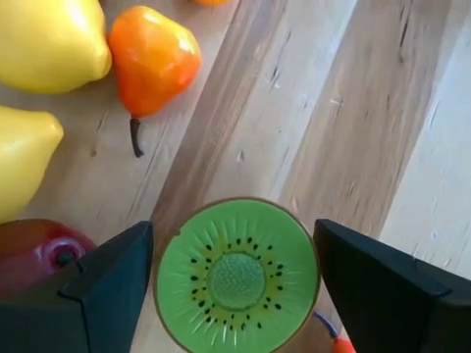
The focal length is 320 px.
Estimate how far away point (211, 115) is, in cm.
12.5
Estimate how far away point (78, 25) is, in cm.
9.1
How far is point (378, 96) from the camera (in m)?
0.13
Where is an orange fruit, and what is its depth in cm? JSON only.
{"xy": [152, 54], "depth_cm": 9.9}
